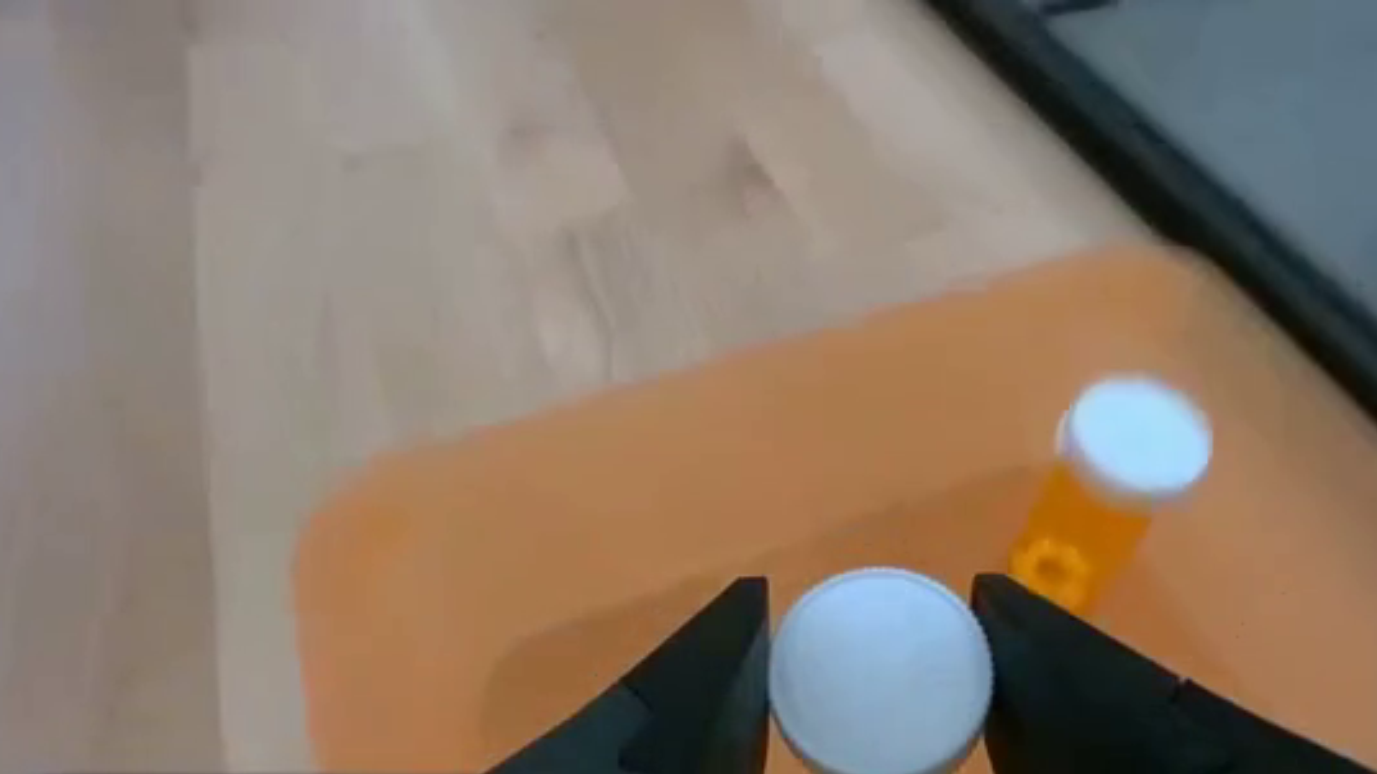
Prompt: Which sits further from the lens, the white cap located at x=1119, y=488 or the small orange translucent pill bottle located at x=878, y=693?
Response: white cap

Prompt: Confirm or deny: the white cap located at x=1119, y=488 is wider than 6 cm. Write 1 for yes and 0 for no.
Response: 0

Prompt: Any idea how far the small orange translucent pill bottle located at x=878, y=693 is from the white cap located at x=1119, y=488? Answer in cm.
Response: 7.8

